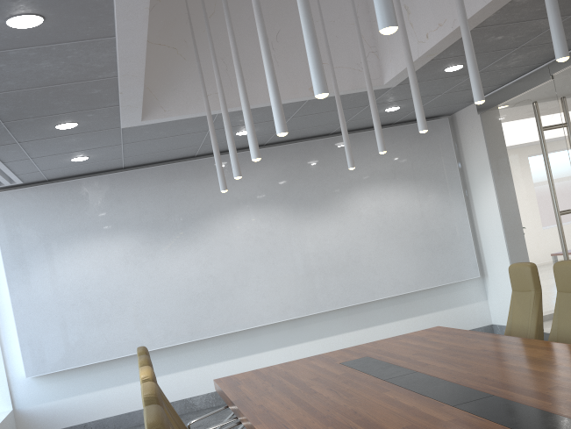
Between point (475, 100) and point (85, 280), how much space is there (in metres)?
6.96

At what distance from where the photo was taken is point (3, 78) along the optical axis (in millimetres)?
5563

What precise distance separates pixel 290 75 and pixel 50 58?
3366 millimetres

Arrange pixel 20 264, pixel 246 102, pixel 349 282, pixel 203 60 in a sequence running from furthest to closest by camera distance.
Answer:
pixel 349 282 > pixel 20 264 > pixel 203 60 > pixel 246 102

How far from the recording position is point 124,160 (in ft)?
33.4

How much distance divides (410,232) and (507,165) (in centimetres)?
180

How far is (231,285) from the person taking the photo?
35.8ft

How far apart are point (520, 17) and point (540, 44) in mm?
1441

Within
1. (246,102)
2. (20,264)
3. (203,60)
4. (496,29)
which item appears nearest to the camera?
(246,102)

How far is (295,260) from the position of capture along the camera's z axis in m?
11.1

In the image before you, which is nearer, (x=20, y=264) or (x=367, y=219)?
(x=20, y=264)

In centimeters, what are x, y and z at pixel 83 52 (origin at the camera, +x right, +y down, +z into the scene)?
(-134, -108, 531)

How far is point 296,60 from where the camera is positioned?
27.1 feet

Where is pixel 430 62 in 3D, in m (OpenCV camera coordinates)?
(1.45, -1.52, 7.78)

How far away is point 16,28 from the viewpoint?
462cm

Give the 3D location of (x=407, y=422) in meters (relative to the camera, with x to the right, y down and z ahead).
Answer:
(0.66, 1.12, 4.14)

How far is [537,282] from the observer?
684 centimetres

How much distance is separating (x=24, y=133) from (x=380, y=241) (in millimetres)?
5614

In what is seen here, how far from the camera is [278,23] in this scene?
8.25 m

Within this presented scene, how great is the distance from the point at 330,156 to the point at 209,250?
7.30 ft

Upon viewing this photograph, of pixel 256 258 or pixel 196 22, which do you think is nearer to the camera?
pixel 196 22

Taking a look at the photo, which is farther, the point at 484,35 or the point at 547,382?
the point at 484,35

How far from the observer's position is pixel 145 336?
10626mm
